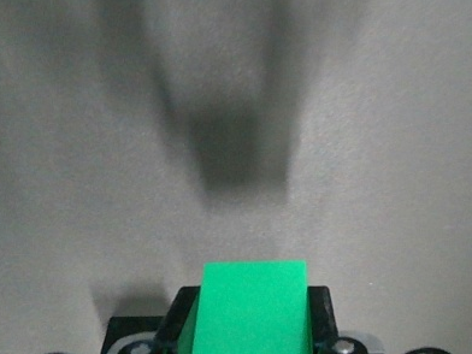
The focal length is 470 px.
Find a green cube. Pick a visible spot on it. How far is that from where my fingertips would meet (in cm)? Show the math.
Where the fingertips would meet: pixel (255, 333), depth ≈ 16.4 cm
Green cube: pixel (252, 353), depth ≈ 12.7 cm
Ahead = object depth - fingertip depth = 12.7 - 16.4 = -3.7 cm
Right of the fingertips ≈ 0.2 cm
Down from the fingertips ≈ -0.8 cm
Straight-line distance = √(ahead² + right² + down²) = √((-3.7)² + 0.2² + (-0.8)²) = 3.8 cm
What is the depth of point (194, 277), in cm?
22.2
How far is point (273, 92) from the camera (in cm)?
16.5
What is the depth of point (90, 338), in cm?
24.6
